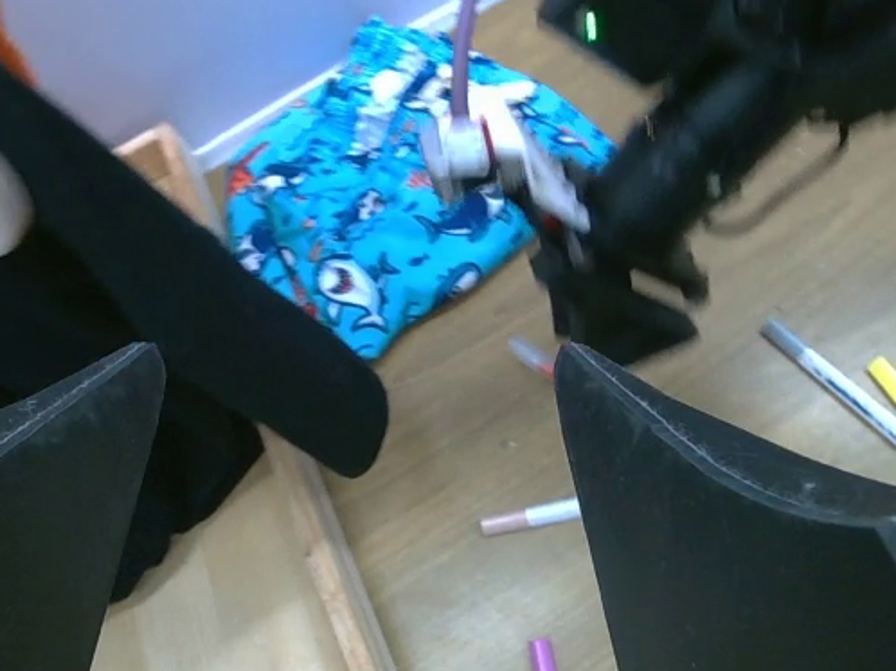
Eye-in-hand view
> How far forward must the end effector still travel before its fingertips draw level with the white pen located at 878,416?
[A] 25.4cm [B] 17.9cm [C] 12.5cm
C
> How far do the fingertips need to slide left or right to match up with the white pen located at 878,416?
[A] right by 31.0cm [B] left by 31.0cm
A
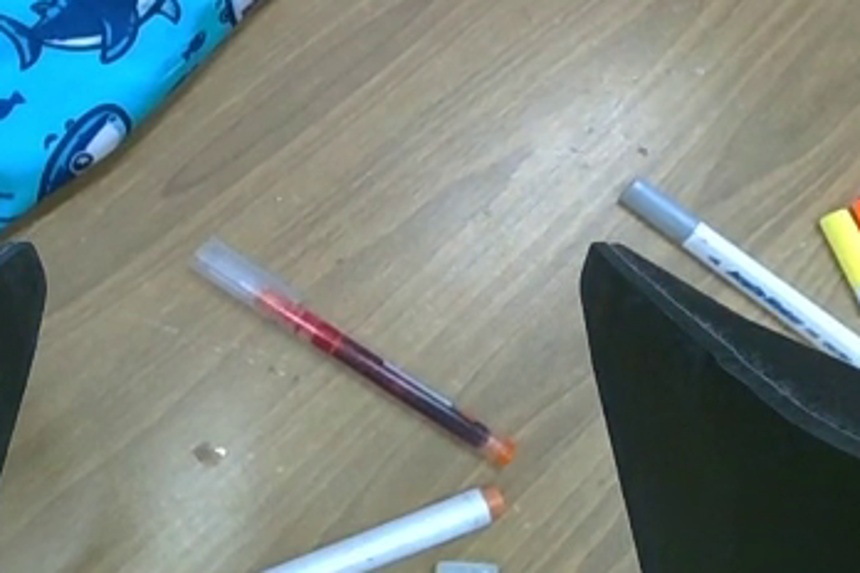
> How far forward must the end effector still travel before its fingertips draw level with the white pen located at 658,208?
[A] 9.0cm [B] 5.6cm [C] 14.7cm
C
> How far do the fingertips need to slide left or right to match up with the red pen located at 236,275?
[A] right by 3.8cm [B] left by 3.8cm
B
